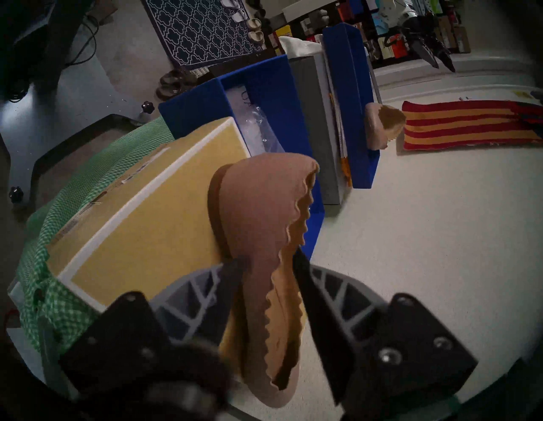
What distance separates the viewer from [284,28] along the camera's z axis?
191.0cm

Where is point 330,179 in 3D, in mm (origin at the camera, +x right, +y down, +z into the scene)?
(121, -51, 395)

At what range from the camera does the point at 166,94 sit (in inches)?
43.13

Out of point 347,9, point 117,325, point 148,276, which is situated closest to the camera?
point 117,325

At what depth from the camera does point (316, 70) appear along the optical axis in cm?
28.5

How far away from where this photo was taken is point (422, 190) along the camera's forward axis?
453mm

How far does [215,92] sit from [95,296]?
16.2 cm

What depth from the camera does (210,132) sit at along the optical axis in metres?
0.136

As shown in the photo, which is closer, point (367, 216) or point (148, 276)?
point (148, 276)

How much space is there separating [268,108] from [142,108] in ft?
3.006

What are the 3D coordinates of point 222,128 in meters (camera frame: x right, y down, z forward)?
(-0.033, -0.055, 0.143)

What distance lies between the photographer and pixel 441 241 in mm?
338

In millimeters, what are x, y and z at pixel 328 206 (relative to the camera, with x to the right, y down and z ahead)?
(161, 1, 552)

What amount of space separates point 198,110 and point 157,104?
114.9 cm

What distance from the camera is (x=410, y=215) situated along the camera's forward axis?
1.360 ft

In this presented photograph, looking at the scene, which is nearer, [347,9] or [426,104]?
[426,104]

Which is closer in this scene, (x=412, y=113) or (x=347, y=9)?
(x=412, y=113)

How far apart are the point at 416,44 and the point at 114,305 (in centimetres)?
70.5

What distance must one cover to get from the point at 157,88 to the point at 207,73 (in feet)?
1.267

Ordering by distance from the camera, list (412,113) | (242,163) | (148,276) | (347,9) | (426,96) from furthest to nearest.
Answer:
1. (347,9)
2. (426,96)
3. (412,113)
4. (242,163)
5. (148,276)

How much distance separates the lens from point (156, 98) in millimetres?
1059

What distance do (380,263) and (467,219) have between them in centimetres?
19.9

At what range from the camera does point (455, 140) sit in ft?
1.709
